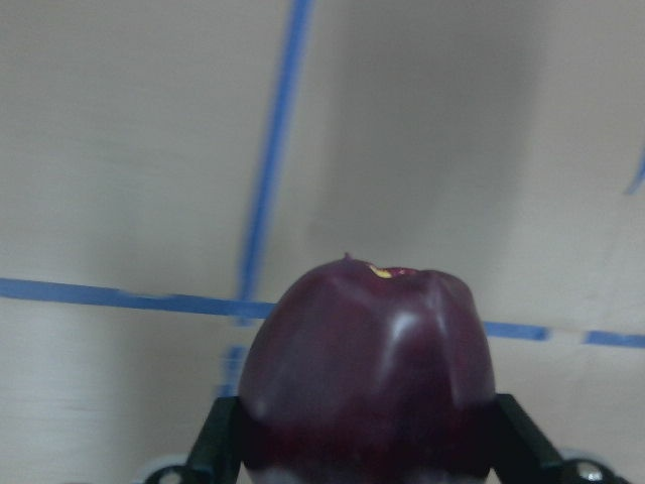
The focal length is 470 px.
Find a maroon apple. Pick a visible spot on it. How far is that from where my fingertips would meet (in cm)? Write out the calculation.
Where the fingertips would meet: pixel (361, 411), depth ≈ 16.0 cm
Maroon apple: pixel (368, 383), depth ≈ 12.5 cm
Ahead = object depth - fingertip depth = 12.5 - 16.0 = -3.5 cm
Right of the fingertips ≈ -0.1 cm
Down from the fingertips ≈ -2.0 cm
Straight-line distance = √(ahead² + right² + down²) = √((-3.5)² + (-0.1)² + (-2.0)²) = 4.0 cm
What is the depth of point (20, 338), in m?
0.243
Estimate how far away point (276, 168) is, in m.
0.254
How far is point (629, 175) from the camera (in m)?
0.306
